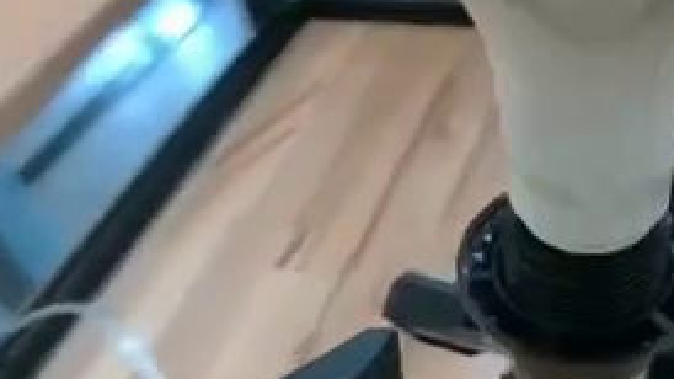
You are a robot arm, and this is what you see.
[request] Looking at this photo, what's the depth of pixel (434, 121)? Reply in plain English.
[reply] By my estimate, pixel (434, 121) is 21.6 in from the camera.
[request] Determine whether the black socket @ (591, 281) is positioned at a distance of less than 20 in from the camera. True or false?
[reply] True
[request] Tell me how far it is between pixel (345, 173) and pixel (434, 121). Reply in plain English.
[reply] The direct distance between pixel (345, 173) and pixel (434, 121) works out to 2.8 in.
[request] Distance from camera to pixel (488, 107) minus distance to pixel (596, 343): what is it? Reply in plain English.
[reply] Seen from the camera, pixel (488, 107) lies further off than pixel (596, 343) by about 14.6 in.
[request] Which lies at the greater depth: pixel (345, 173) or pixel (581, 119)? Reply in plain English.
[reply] Between pixel (345, 173) and pixel (581, 119), the one lying at greater depth is pixel (345, 173).
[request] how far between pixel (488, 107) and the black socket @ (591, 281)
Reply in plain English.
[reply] The vector from pixel (488, 107) to the black socket @ (591, 281) has a length of 15.2 in.
